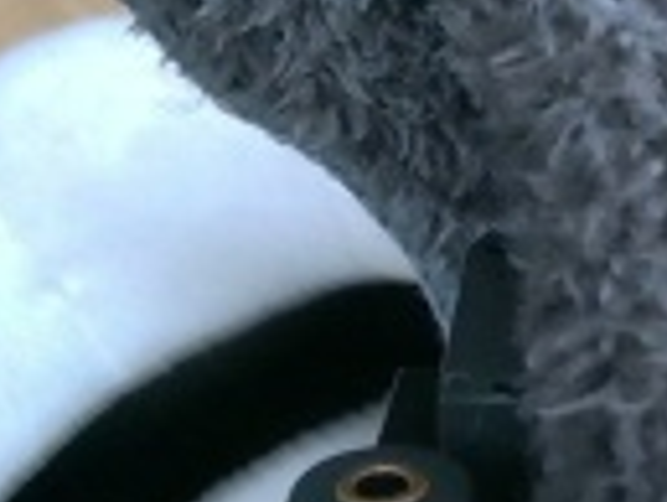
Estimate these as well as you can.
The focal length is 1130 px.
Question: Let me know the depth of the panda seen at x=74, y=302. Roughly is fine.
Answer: 19 cm

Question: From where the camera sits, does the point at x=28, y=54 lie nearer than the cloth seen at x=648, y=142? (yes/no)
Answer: no

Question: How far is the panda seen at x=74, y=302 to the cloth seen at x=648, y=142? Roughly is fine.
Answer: 13 cm

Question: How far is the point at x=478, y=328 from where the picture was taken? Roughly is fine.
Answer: 9 cm

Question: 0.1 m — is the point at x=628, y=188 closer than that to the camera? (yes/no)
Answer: yes

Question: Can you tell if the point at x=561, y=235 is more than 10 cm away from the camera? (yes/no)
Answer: no

